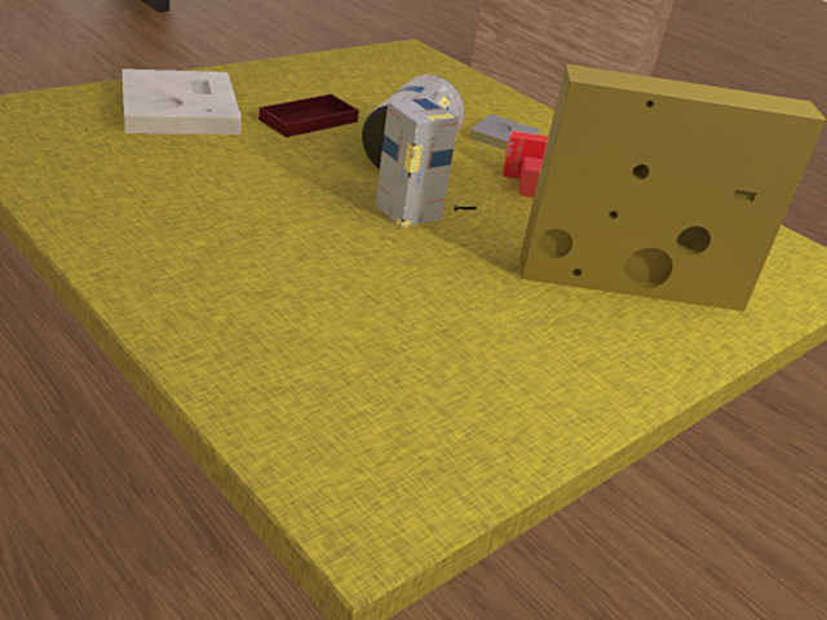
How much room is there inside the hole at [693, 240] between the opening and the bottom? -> 2.0 cm
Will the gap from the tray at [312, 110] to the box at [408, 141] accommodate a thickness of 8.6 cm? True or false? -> True
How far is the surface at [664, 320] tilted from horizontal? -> 0°
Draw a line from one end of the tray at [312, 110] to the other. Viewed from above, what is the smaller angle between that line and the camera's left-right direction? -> 42°
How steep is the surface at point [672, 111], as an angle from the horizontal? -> 90°
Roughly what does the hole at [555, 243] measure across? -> 2.9 cm
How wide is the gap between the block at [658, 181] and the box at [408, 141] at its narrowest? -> 8.6 cm
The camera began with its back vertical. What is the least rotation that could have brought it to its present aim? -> 34°
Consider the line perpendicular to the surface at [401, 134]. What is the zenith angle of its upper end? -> 90°
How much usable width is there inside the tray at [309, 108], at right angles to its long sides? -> 4.6 cm
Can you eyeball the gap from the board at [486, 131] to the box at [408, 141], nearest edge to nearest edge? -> 17.0 cm
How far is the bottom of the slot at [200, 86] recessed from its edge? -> 0.7 cm
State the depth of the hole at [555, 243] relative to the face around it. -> 0.8 cm
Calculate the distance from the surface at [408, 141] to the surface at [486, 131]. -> 24.5 cm
